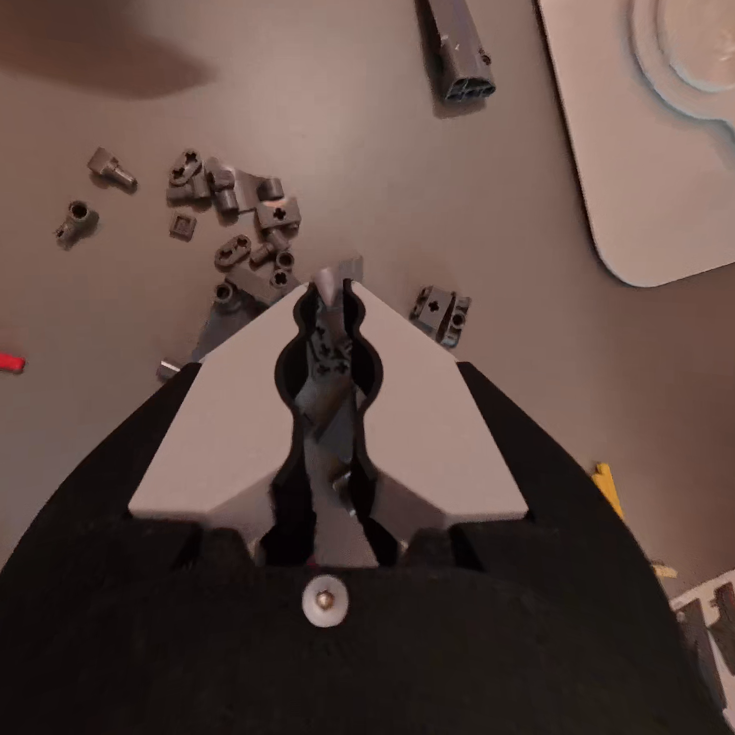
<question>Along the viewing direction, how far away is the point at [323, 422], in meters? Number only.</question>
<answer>0.167</answer>
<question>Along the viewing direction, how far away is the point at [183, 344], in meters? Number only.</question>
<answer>0.147</answer>
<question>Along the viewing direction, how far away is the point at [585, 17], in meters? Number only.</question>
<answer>0.181</answer>
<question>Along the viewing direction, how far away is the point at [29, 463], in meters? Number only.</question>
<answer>0.135</answer>
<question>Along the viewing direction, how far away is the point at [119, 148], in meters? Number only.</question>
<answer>0.133</answer>
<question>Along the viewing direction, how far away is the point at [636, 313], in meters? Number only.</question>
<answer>0.208</answer>
